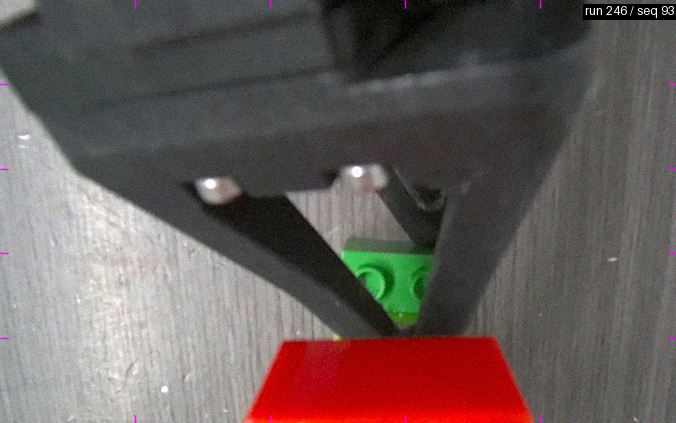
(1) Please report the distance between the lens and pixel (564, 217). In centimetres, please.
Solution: 14.3 cm
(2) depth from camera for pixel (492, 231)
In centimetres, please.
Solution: 6.6 cm
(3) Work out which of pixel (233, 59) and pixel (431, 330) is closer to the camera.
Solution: pixel (233, 59)
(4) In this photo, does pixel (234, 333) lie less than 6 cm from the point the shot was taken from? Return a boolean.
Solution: false
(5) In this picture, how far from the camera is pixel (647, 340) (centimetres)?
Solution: 14.3 cm
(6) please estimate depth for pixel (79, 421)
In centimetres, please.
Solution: 16.6 cm
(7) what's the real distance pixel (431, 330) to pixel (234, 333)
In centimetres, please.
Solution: 8.7 cm
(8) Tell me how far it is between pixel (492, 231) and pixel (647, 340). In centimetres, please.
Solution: 11.9 cm
